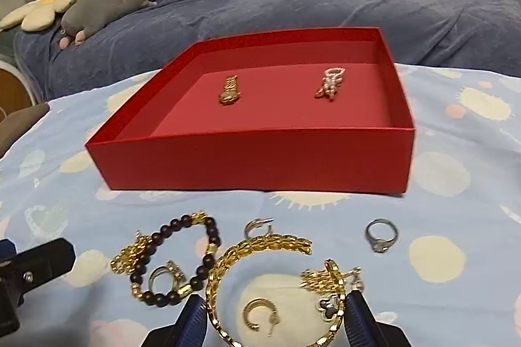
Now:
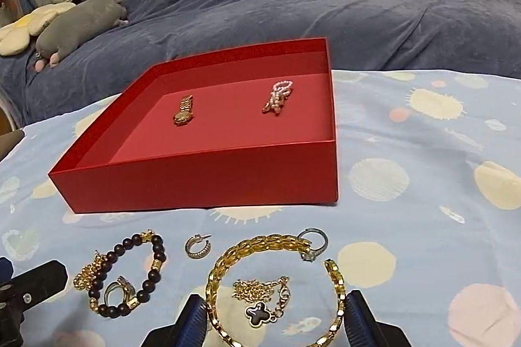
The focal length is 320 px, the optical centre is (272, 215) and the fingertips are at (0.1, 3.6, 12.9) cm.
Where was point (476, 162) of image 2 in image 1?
out of view
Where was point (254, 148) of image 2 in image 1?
[316, 129]
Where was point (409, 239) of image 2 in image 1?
[475, 235]
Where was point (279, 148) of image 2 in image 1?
[344, 132]
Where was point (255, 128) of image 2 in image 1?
[310, 111]
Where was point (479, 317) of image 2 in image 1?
out of view
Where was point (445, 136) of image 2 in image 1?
[500, 136]
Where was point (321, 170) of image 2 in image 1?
[389, 158]
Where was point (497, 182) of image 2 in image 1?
out of view
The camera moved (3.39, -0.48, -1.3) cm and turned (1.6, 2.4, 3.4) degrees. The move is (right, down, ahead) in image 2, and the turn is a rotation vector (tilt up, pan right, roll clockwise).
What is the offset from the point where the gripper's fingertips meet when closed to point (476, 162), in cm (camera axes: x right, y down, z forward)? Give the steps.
Same point in image 1: out of view, so can't triangulate
Estimated depth ≈ 21.3 cm
Right of the camera ≈ 16.1 cm
Down from the camera ≈ -4.2 cm
From the fingertips = (right, down, depth) - fingertips = (16.1, -4.2, 21.3) - (0.1, 3.6, 12.9) = (16.0, -7.8, 8.4) cm
Is that point where the fingertips would close? no
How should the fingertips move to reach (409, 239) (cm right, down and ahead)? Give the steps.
Same point in image 1: (475, 235)
Lens distortion: too large to triangulate
Estimated depth ≈ 18.9 cm
Right of the camera ≈ 8.6 cm
Down from the camera ≈ 1.5 cm
From the fingertips = (right, down, depth) - fingertips = (8.6, 1.5, 18.9) - (0.1, 3.6, 12.9) = (8.5, -2.1, 6.0) cm
Is that point where the fingertips would close? no
